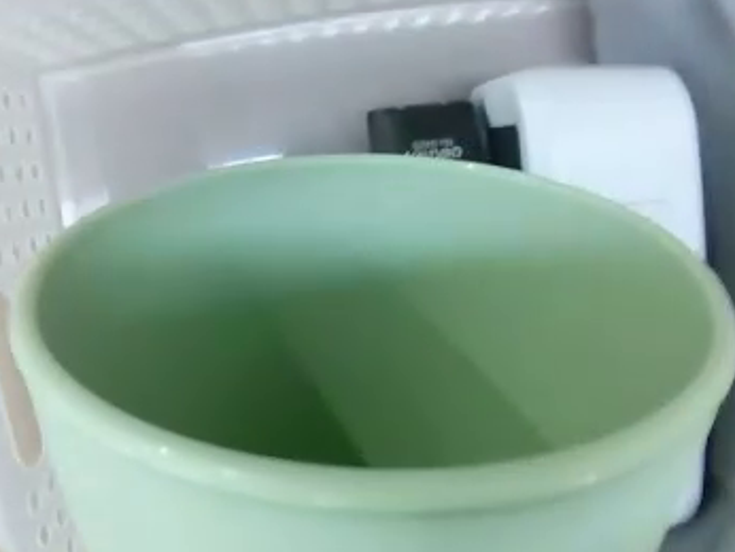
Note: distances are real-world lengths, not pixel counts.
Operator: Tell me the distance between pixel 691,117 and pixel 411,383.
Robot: approx 0.107 meters
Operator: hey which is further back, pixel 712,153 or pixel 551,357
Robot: It's pixel 712,153.
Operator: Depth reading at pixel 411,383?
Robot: It's roughly 0.138 meters from the lens.
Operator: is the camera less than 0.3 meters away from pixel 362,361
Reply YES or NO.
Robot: YES
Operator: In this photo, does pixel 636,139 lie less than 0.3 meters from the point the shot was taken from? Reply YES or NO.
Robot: YES
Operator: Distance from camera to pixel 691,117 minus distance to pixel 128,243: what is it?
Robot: The gap is 0.074 meters.
